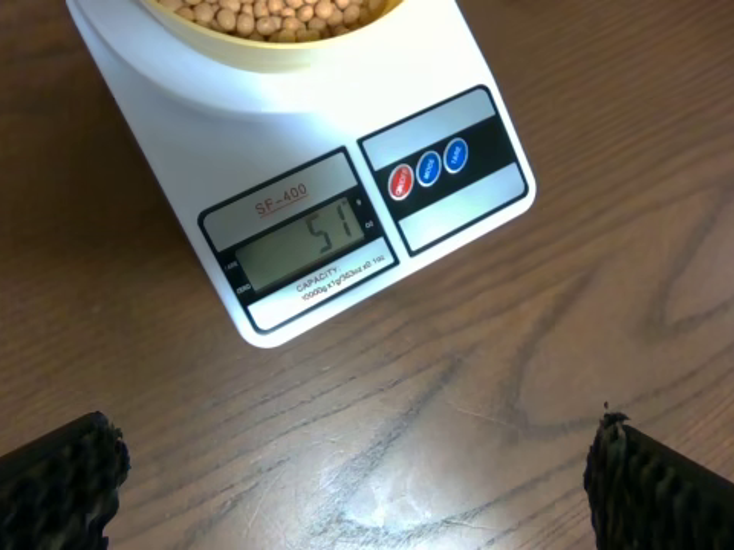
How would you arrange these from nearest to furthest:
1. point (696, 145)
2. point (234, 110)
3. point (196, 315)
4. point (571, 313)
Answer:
point (234, 110), point (196, 315), point (571, 313), point (696, 145)

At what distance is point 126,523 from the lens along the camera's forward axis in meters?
0.200

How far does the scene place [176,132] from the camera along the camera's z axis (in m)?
0.191

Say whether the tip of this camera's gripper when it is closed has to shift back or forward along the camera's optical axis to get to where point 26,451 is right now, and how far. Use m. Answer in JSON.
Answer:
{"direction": "back", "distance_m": 0.021}

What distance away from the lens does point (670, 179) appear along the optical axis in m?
0.270

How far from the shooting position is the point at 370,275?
213 millimetres

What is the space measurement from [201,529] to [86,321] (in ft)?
0.324

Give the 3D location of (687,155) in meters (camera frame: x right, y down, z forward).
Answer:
(0.177, -0.066, 0.274)

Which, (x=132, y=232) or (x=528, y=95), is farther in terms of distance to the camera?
(x=528, y=95)

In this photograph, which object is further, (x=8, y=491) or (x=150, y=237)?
(x=150, y=237)

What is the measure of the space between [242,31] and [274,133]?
0.136 feet

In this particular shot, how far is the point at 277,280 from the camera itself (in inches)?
7.96

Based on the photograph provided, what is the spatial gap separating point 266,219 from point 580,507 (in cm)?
20.7

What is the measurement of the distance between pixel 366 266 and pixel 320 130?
0.195 ft

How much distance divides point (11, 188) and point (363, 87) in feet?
0.490

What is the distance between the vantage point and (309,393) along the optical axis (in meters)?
0.220

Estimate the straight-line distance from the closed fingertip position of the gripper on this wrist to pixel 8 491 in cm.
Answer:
5.5

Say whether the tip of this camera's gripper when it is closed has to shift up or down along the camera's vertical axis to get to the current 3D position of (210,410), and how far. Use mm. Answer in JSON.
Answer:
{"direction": "down", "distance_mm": 24}

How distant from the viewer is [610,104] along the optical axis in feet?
0.868

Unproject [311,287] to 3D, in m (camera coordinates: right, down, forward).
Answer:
(-0.023, 0.005, 0.206)

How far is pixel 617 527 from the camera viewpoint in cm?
9.1

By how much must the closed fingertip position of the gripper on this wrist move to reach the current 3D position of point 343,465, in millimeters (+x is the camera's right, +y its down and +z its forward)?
(-9, 51, 126)

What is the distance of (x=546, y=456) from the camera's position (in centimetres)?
24.3

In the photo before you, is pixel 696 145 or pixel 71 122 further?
pixel 696 145

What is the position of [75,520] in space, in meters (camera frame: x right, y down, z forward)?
(-0.050, 0.042, 0.083)

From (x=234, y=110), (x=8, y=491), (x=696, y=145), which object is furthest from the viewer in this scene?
(x=696, y=145)

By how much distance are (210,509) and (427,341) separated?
119 mm
